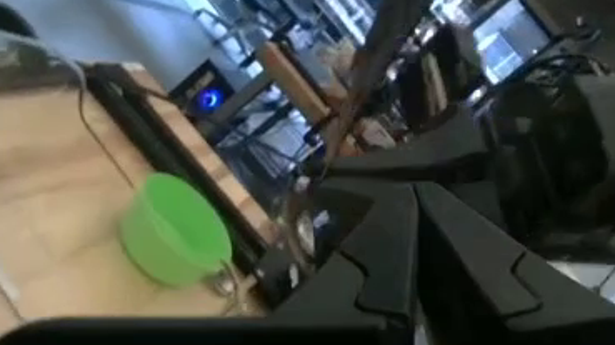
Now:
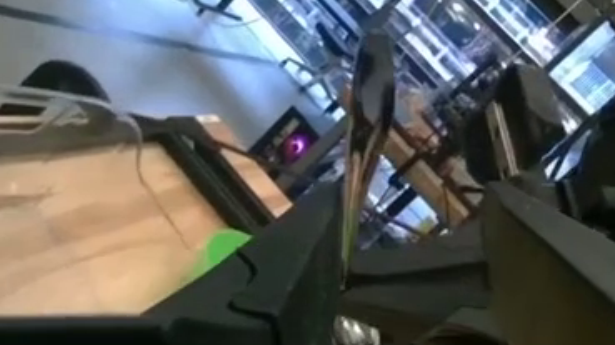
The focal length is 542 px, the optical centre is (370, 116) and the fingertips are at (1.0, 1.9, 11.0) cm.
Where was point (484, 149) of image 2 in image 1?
[414, 93]
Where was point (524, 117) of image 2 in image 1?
[453, 67]
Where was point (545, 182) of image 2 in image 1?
[472, 115]
